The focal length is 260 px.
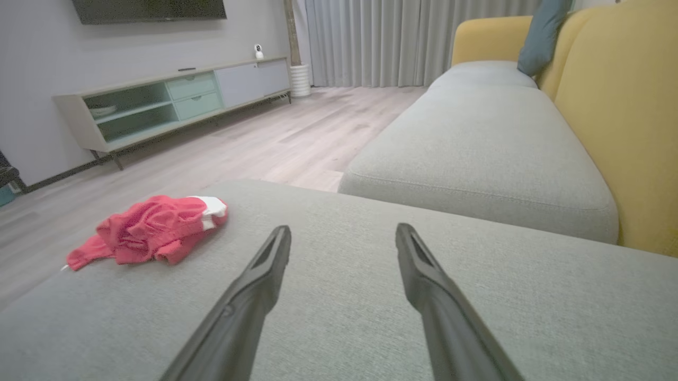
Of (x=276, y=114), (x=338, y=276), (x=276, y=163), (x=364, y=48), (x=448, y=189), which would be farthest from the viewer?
(x=364, y=48)

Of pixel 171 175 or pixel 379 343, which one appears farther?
pixel 171 175

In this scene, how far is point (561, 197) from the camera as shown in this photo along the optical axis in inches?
17.98

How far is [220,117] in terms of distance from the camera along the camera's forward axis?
275.8cm

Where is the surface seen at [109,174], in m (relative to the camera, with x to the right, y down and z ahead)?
(-1.539, -0.246, 1.696)

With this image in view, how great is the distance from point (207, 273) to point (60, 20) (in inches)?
92.47

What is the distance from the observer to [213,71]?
2.143m

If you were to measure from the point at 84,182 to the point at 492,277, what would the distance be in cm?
228.1

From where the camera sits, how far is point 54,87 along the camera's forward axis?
60.66 inches

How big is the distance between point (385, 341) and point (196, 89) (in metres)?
2.448

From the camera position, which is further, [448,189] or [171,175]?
[171,175]

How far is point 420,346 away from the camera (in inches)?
8.44

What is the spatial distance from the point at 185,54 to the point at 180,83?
20.84 inches

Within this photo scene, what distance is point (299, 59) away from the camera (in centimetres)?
323.6

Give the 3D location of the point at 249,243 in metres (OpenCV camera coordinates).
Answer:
(-0.123, 0.044, 0.355)

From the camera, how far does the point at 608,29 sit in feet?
2.293

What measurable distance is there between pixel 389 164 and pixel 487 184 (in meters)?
0.208

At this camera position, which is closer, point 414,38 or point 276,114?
point 276,114

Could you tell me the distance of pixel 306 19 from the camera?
357.2 centimetres

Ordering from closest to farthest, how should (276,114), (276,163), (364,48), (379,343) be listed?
(379,343) → (276,163) → (276,114) → (364,48)

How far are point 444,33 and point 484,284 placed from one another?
3.635 metres

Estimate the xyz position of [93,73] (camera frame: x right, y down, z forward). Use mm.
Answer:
(-1689, -948, 1701)

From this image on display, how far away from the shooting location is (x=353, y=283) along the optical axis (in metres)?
0.277
